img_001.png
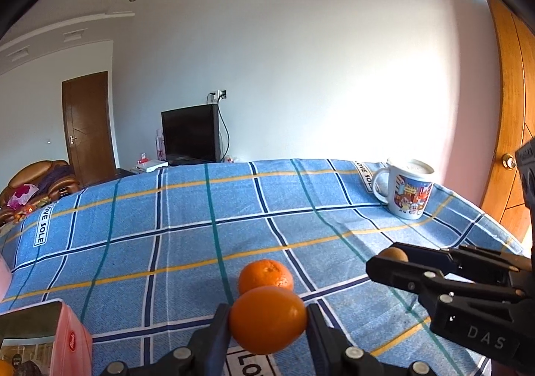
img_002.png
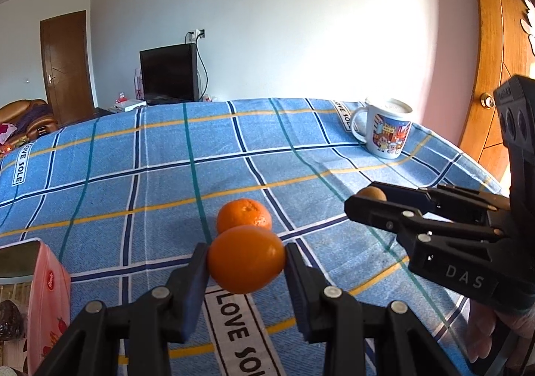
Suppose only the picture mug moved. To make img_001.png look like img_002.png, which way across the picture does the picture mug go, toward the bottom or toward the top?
toward the top
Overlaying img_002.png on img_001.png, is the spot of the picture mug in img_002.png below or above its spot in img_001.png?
above
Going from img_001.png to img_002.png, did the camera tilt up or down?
down
